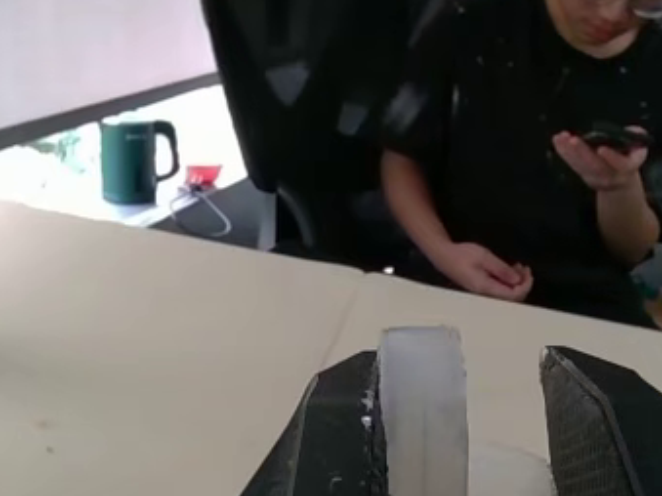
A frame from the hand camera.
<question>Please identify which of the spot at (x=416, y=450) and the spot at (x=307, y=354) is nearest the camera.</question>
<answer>In this photo, of the spot at (x=416, y=450) and the spot at (x=307, y=354), the one closer to the camera is the spot at (x=416, y=450).</answer>
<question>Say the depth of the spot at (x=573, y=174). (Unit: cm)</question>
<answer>Judging by eye, the spot at (x=573, y=174) is 105.0 centimetres from the camera.</answer>
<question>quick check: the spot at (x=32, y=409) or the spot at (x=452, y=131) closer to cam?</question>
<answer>From the camera's viewpoint, the closer of the spot at (x=32, y=409) and the spot at (x=452, y=131) is the spot at (x=32, y=409).</answer>
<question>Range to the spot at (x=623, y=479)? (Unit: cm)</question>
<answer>The spot at (x=623, y=479) has a depth from the camera of 6.7 centimetres.</answer>
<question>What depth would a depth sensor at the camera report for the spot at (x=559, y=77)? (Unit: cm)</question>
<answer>The camera is separated from the spot at (x=559, y=77) by 105.9 centimetres.</answer>
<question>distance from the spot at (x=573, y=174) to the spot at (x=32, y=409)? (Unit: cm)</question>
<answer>The straight-line distance between the spot at (x=573, y=174) and the spot at (x=32, y=409) is 80.8 centimetres.</answer>
